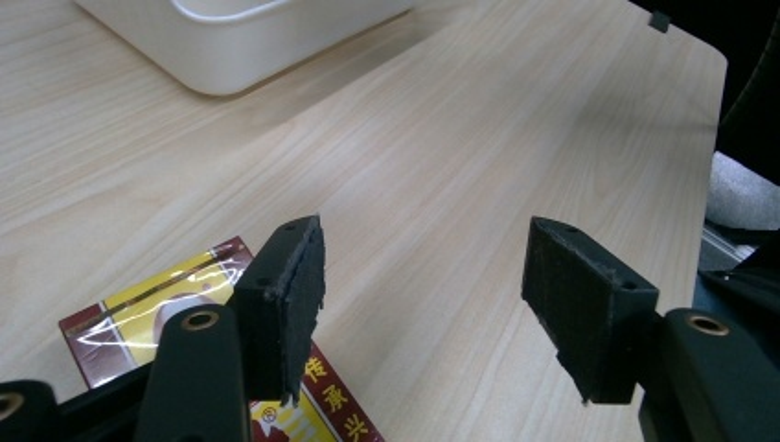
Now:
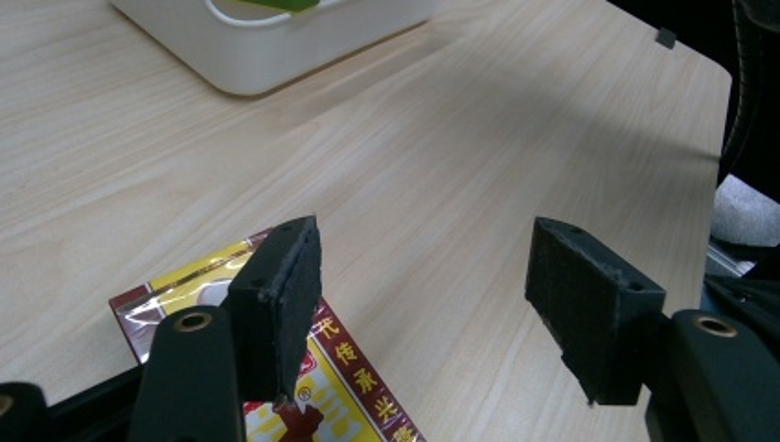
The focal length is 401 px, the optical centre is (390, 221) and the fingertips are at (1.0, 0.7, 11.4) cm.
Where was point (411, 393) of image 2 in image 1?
[388, 405]
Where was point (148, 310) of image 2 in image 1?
[101, 331]
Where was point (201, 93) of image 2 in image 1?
[171, 93]
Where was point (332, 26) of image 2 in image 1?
[309, 19]
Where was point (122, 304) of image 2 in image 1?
[73, 326]
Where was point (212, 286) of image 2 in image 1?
[172, 303]
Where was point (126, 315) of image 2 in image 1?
[78, 337]
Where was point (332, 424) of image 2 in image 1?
out of view
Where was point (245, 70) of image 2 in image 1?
[218, 69]
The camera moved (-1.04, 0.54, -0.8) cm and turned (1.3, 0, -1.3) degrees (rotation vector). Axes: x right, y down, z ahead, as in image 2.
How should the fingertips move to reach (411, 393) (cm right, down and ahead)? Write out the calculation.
In image 1: (388, 405)
Lens distortion: small
With the camera's turn undone = (388, 405) rotated by (-1.3, 0, 1.3) degrees = (384, 416)
Disparity in x = 384 - 411 = -27 px
Pixels from centre = 384 - 390 = -6 px
Depth = (focal length * move right - pixels from centre * move ahead) / disparity = (401 * (-1.04) - (-6) * (-0.8)) / (-27) = (-417.04 - 4.8) / (-27) = -421.84 / (-27) = 15.6 cm
Right of the camera = (x - centre x) * depth / focal length = (411 - 390) * 15.6 / 401 = 0.8 cm
Down from the camera = (y - centre y) * depth / focal length = (393 - 221) * 15.6 / 401 = 6.7 cm
Offset = (right, down, depth) - fingertips = (0.8, 6.7, 15.6) - (1.0, 0.7, 11.4) = (-0.2, 6.0, 4.2) cm
If I closed now, would that point be between the fingertips? no
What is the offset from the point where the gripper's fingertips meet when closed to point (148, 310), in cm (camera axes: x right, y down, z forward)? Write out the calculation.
In image 1: (101, 331)
Lens distortion: small
With the camera's turn undone = (101, 331) rotated by (-1.3, 0, 1.3) degrees = (97, 334)
Disparity in x = 97 - 148 = -51 px
Pixels from centre = 97 - 390 = -293 px
Depth = (focal length * move right - pixels from centre * move ahead) / disparity = (401 * (-1.04) - (-293) * (-0.8)) / (-51) = (-417.04 - 234.4) / (-51) = -651.44 / (-51) = 12.8 cm
Right of the camera = (x - centre x) * depth / focal length = (148 - 390) * 12.8 / 401 = -7.7 cm
Down from the camera = (y - centre y) * depth / focal length = (310 - 221) * 12.8 / 401 = 2.8 cm
Offset = (right, down, depth) - fingertips = (-7.7, 2.8, 12.8) - (1.0, 0.7, 11.4) = (-8.7, 2.1, 1.4) cm
If I closed now, would that point be between the fingertips? no
